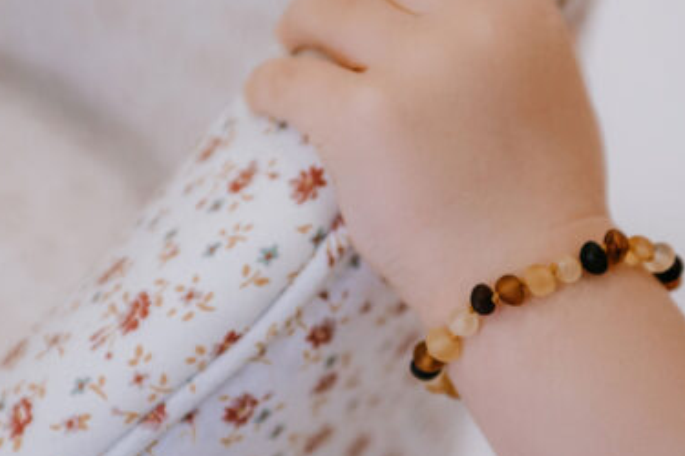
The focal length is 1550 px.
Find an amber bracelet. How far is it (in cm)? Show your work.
Pixel: (537, 287)
Edge pixels: (410, 363), (665, 243)
Size in the image = √((665 - 410)² + (363 - 243)²) = 282 px
Real size ≈ 4.9 cm
Distance = focal length · real size / size in the image = 1550 · 4.9 / 282 = 26.9 cm
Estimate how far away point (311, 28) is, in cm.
28.3
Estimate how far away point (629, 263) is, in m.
0.27
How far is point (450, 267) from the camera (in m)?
0.27
